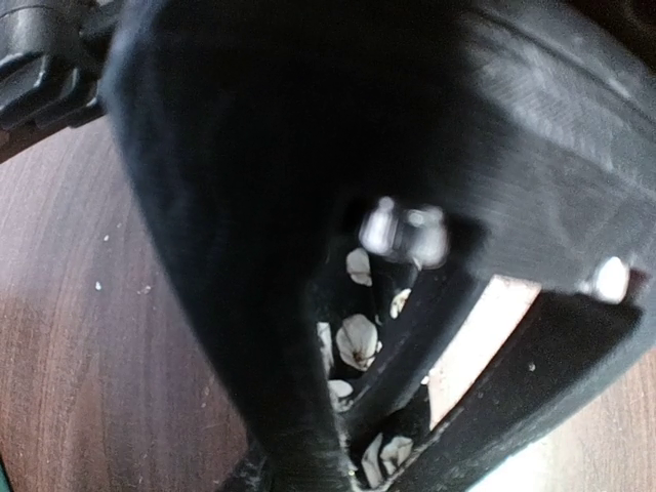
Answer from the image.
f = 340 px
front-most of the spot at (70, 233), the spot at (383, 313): The spot at (383, 313).
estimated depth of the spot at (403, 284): 10.7cm.
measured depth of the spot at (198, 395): 10.4cm.
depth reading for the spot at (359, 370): 9.7cm.
